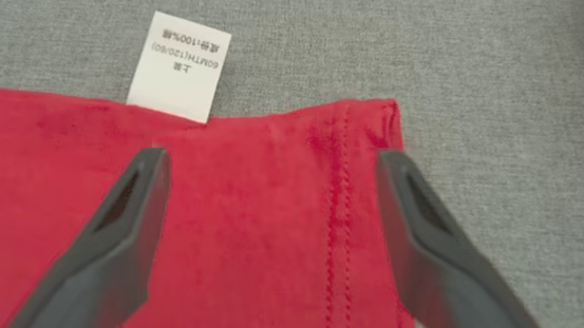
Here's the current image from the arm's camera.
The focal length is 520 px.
The tag at (181, 64) less wide than 4 cm?
Yes.
